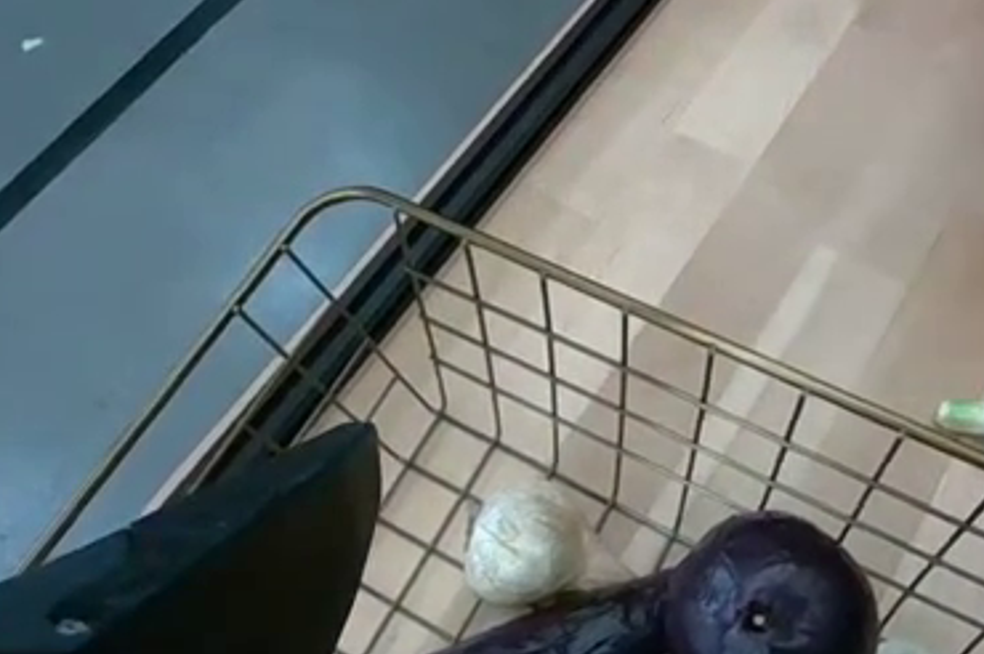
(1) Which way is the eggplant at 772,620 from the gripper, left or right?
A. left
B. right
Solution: B.
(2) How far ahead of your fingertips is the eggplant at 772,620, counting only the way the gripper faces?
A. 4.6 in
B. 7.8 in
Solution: A.
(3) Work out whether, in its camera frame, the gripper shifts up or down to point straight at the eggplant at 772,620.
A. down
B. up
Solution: A.
